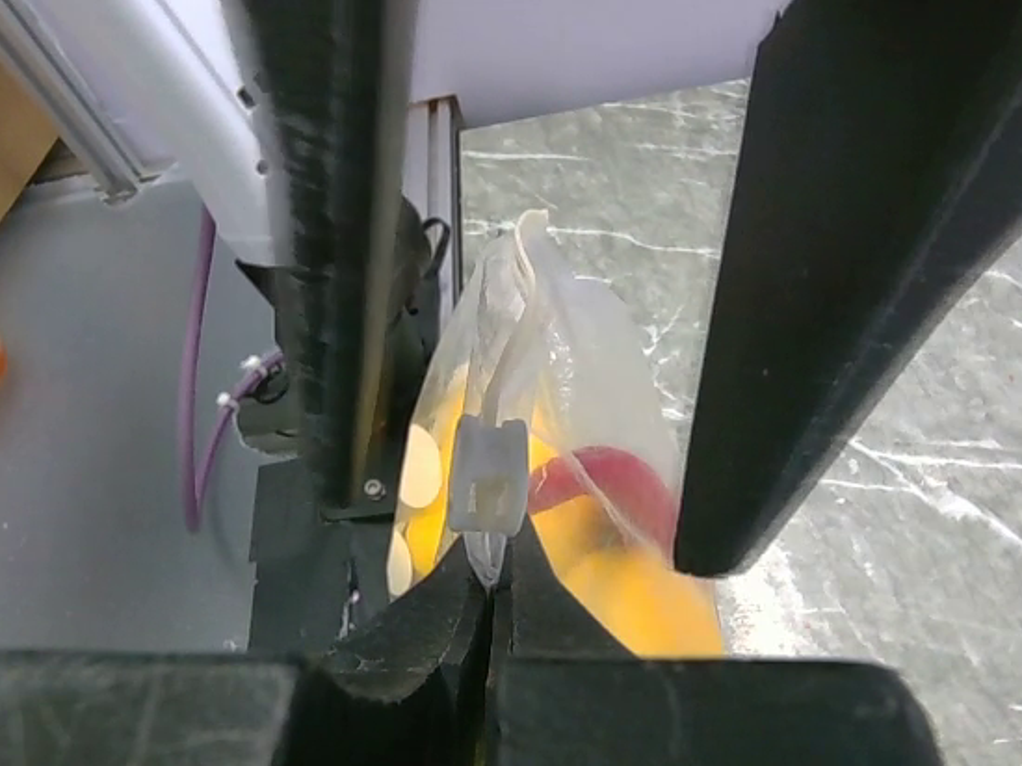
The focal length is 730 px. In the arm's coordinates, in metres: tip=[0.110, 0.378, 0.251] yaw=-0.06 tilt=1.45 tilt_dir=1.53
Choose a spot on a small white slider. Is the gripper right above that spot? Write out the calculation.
Small white slider: at (485, 484)
Where the gripper would land: (602, 747)
Error right in the picture ≈ 0.008 m (as if seen from straight overhead; perspective puts the point's pixel left of the landing spot)
Error up in the picture ≈ -0.018 m (as if seen from straight overhead; perspective puts the point's pixel above the landing spot)
Picture right, in the arm's axes = (cos(yaw), sin(yaw)) = (cos(-0.06), sin(-0.06)) = (0.998, -0.060)
Picture up, in the arm's axes = (-sin(yaw), cos(yaw)) = (0.060, 0.998)
Move = error right * picture right + error up * picture up = 0.008 * (0.998, -0.060) + (-0.018) * (0.060, 0.998) = (0.007, -0.018) m
Goal = tip + move = (0.110, 0.378) + (0.007, -0.018) = (0.117, 0.360) m
Distance to move = sqrt(0.007^2 + (-0.018)^2) = 0.019 m
Lined up (within 0.02 m)? 0.019 < 0.02, so yes
